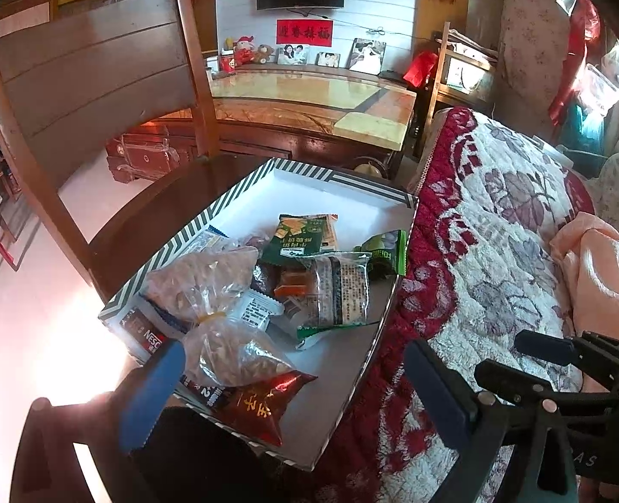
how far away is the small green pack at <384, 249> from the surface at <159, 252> around 224 mm
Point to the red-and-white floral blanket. <490, 243>
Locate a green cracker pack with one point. <301, 235>
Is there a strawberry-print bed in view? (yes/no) no
